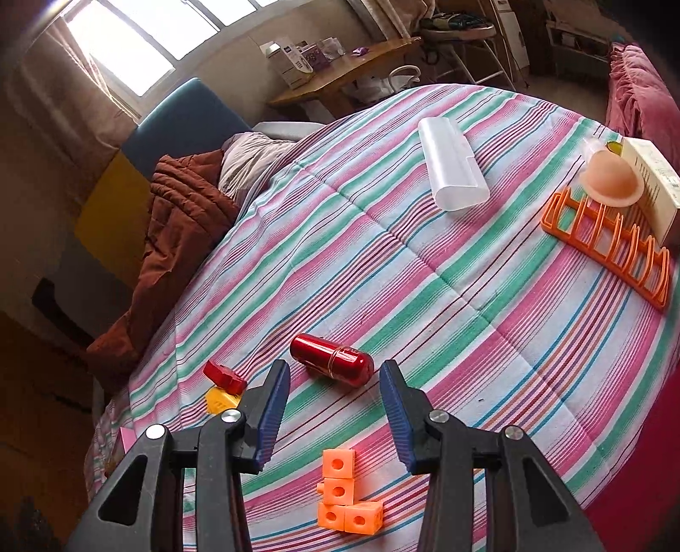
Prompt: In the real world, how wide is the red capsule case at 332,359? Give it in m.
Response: 0.026

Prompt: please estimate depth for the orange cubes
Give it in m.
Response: 0.131

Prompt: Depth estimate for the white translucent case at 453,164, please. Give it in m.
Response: 0.206

